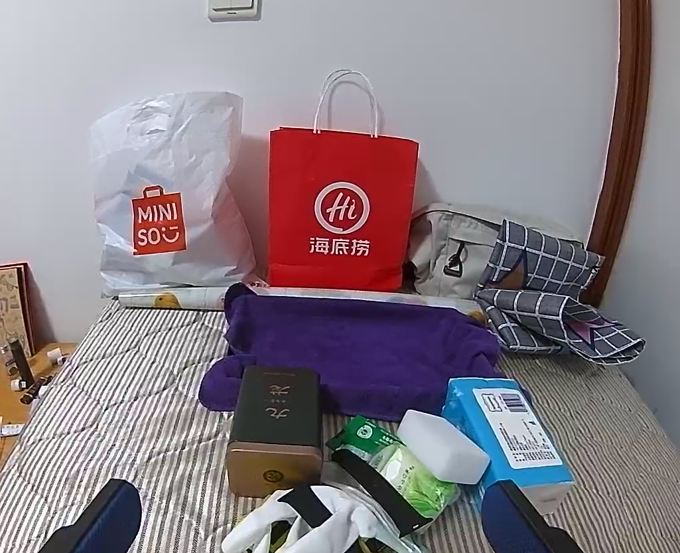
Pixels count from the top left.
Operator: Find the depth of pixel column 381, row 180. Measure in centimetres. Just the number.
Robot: 63.3
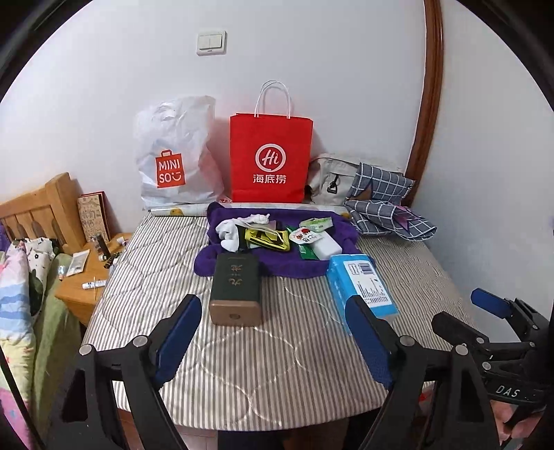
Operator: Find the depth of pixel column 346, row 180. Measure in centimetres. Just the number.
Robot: 62.5
